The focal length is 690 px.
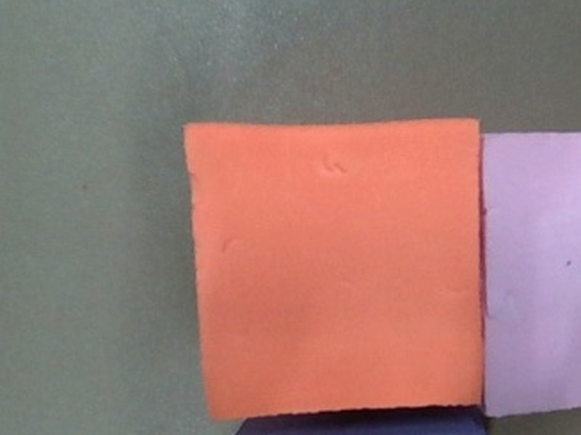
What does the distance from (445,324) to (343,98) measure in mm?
81

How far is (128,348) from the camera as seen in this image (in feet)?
0.673

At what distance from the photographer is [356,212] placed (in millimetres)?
140

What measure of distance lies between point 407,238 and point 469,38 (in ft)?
0.275

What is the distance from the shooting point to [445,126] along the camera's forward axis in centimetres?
13.9

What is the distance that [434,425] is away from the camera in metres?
0.152

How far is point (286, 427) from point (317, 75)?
0.320 feet

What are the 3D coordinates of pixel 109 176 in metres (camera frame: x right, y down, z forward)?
(-0.049, -0.011, 0.202)

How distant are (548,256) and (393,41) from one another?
8.5 centimetres

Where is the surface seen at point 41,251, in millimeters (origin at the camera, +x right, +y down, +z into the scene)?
(-68, 10, 204)

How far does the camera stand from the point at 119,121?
0.200 metres

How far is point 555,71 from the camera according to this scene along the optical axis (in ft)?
0.645

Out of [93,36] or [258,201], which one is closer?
[258,201]

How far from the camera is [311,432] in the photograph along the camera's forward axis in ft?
0.508

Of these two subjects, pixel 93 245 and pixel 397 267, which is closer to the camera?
pixel 397 267

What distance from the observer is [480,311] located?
0.469 ft

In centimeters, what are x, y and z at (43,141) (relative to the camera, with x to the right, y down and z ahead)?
(-6.6, -2.0, 20.1)

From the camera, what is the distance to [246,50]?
0.198m

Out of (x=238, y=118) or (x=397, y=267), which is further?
(x=238, y=118)

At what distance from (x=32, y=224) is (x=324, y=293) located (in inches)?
3.92
